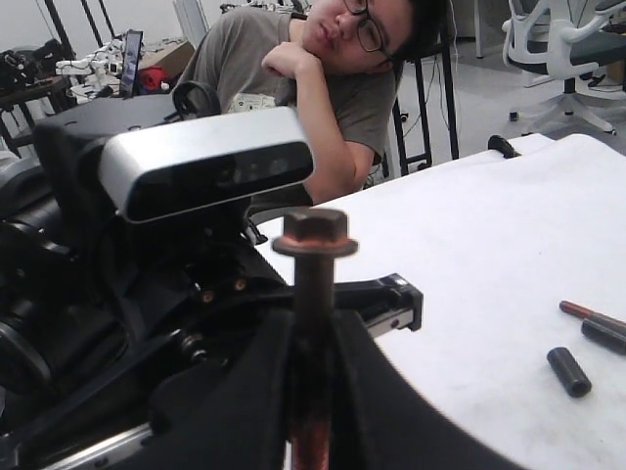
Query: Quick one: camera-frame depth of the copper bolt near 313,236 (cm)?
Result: about 10.7 cm
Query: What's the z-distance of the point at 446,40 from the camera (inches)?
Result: about 79.5 in
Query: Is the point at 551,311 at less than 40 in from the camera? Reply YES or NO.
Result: YES
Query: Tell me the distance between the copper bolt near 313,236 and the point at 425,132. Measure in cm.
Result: about 259.9 cm
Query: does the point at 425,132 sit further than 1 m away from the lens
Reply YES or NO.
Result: YES
